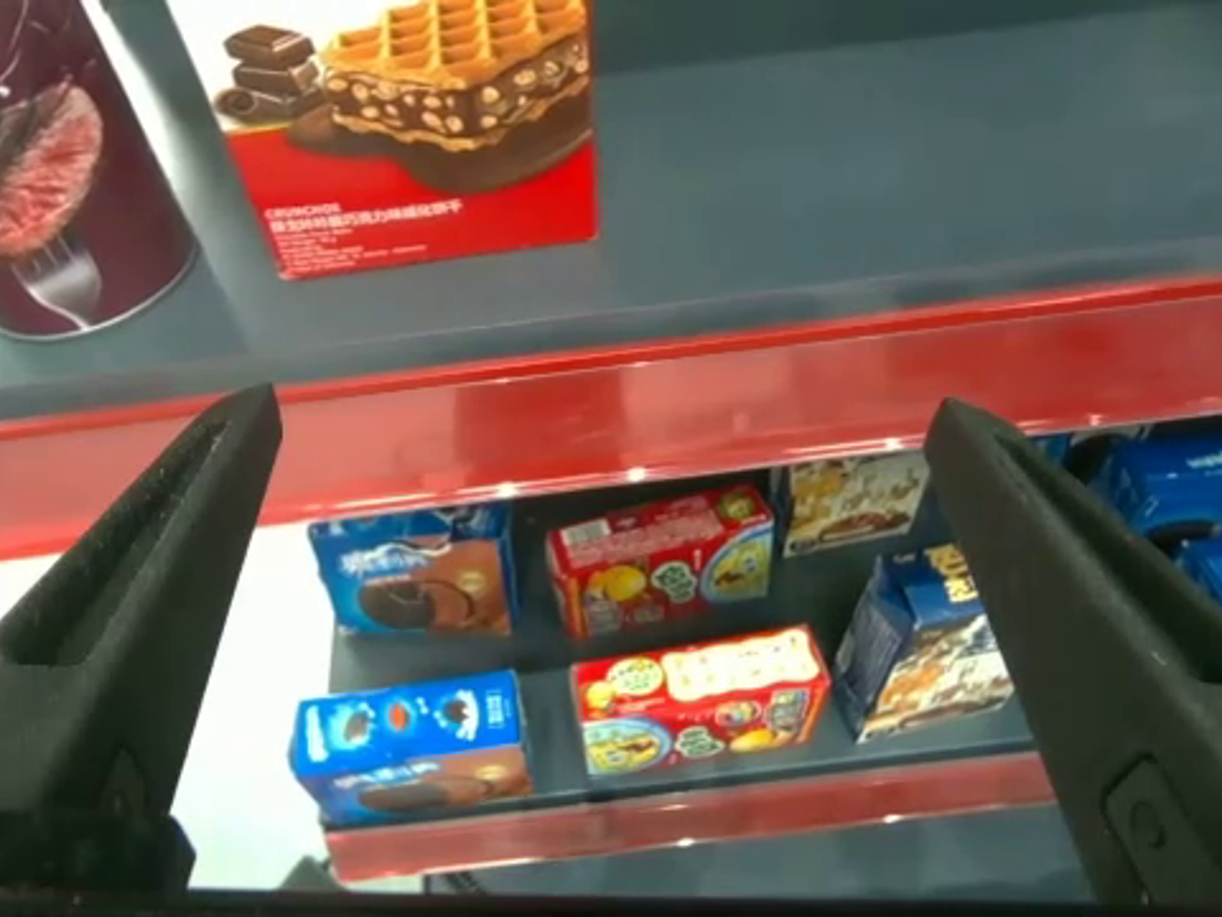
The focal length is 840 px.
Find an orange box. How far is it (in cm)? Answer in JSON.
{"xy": [698, 701], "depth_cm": 45.0}
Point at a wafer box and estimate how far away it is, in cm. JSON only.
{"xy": [398, 110], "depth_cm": 19.5}
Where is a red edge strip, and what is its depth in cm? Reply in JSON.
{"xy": [869, 798], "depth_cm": 49.6}
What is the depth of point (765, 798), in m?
0.49
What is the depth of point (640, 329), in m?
0.21
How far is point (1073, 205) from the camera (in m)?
0.22
